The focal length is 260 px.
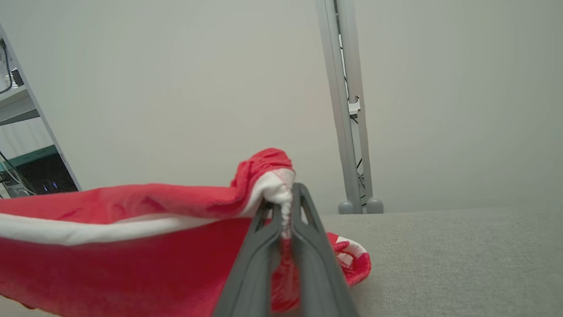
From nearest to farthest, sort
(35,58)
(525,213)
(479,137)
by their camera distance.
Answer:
(525,213)
(479,137)
(35,58)

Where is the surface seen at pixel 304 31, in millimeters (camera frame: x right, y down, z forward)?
(50, -275, 542)

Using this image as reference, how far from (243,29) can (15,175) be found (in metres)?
1.647

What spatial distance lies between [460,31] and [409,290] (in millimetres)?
478

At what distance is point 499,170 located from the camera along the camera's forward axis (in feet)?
1.740

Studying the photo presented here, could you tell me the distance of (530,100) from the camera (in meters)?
0.465

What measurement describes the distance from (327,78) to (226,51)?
0.818 ft

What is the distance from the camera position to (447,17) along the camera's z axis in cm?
46.1

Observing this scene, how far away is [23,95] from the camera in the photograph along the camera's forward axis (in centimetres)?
84.0

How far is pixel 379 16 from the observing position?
49.7 centimetres

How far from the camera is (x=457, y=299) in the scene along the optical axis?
0.215 m

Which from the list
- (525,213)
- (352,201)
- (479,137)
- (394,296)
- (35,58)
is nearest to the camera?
(394,296)

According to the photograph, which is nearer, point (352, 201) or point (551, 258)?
point (551, 258)

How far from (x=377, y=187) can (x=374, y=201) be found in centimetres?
3.7

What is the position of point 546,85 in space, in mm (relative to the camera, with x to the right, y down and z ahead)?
(488, -134, 448)

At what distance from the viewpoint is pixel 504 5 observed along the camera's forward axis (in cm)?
42.5

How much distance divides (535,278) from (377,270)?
13.3cm

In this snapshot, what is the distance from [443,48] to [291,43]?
1.000 feet

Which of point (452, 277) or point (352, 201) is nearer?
point (452, 277)

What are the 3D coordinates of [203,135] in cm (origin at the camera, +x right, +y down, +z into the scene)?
(-21.7, -6.3, 71.1)

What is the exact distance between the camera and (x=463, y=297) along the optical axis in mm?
215

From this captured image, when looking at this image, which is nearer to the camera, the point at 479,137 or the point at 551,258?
the point at 551,258

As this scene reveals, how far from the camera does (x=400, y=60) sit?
0.515 metres
